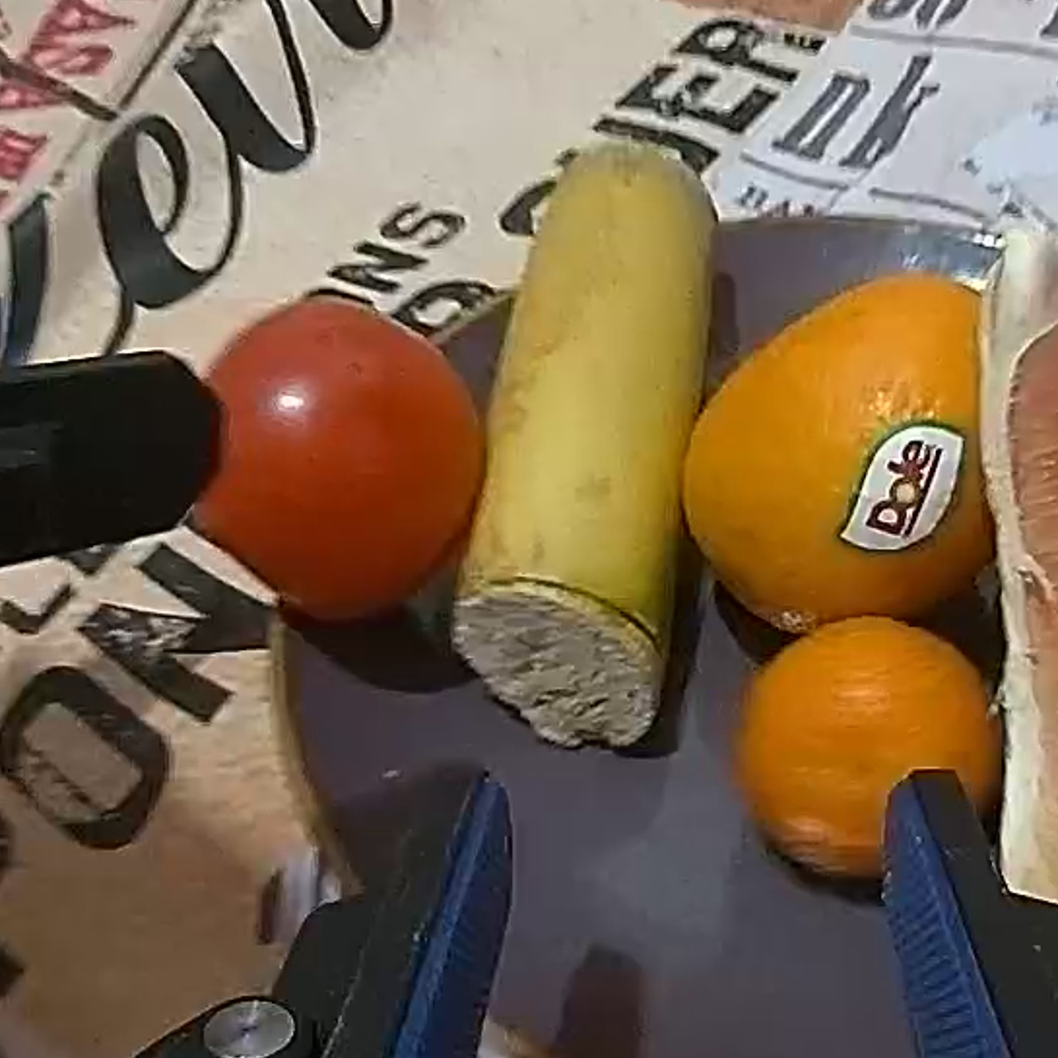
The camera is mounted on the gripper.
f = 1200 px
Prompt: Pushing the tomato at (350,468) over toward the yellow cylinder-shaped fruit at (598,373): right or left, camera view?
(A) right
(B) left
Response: A

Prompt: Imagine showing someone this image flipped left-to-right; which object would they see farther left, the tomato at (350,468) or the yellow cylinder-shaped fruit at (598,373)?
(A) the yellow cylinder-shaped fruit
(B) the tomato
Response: A

